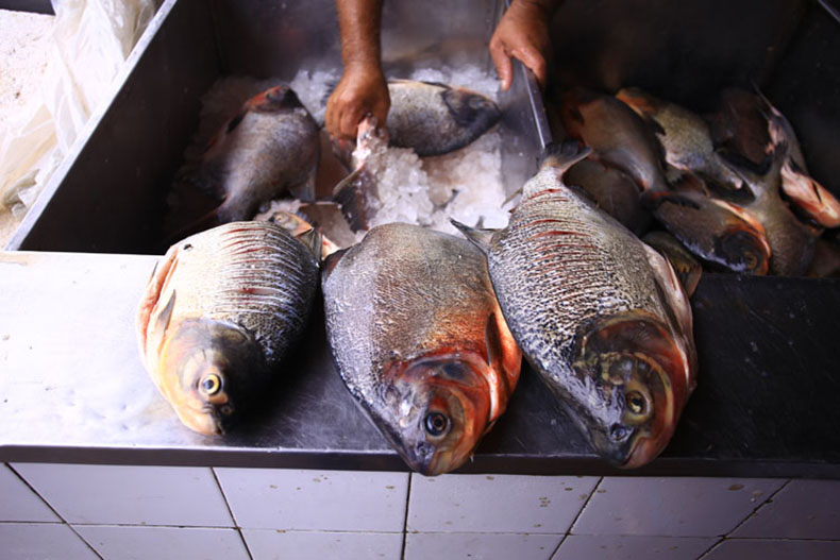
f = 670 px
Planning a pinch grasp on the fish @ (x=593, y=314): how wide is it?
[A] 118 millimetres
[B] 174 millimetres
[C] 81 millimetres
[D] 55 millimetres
[B]
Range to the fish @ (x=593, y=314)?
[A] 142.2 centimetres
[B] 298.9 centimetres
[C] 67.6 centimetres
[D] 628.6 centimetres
[C]
